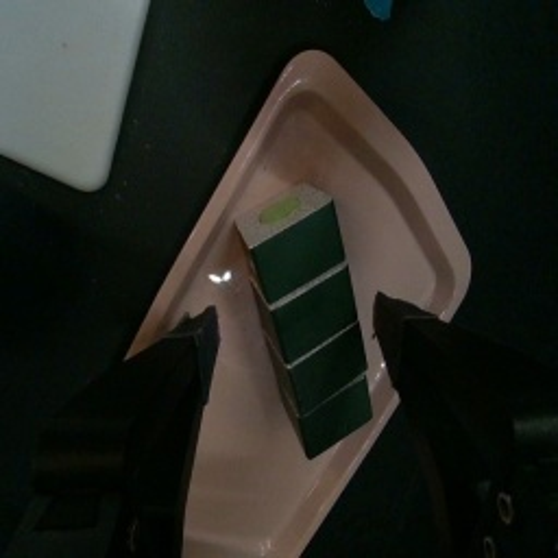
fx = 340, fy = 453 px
In this picture, how far from the camera is the dark green sushi roll at <304, 323>? Roughly is fine. Write numbers in words. Answer: one hundred forty-two millimetres
Along the viewing direction, how far away is pixel <511, 373>? Roughly is fine. Write numbers in words. Answer: eighty-two millimetres
distance from camera to the pink tray at <415, 240>? Roughly is fine. Write numbers in words. Answer: two hundred one millimetres
Based on this photo, what's the distance between the dark green sushi roll at <304, 323> and the pink tray at <415, 240>? Roughly is fine. Write numbers in words. Answer: ninety-seven millimetres
What distance separates pixel <456, 88> from the camera? Roughly is fine. Write numbers in words. Answer: one hundred eighty-four millimetres
How far away does pixel <484, 142> sit from the point where this was shot? Roughly is fine. Write numbers in words. Answer: two hundred millimetres
the depth at pixel <79, 199>? Roughly is fine. Write numbers in words. Answer: one hundred forty-three millimetres
